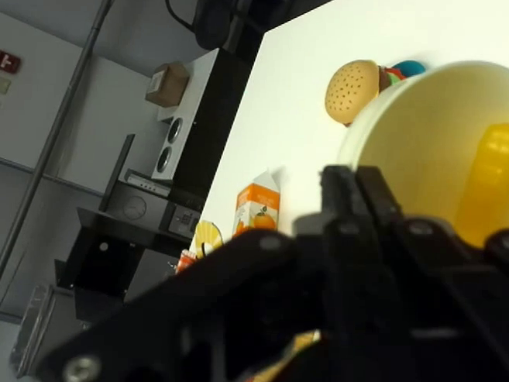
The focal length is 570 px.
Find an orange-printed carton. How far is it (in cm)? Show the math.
Position in the image: (257, 204)
Edges: (236, 202), (279, 205)
Apparent size = sqrt((279 - 236)**2 + (205 - 202)**2) = 43 px
Real size ~ 5.2 cm
Distance = focal length * real size / apparent size = 570 * 5.2 / 43 = 68.9 cm
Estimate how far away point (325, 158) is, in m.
0.655
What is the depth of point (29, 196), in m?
2.623
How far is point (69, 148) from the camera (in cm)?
272.8
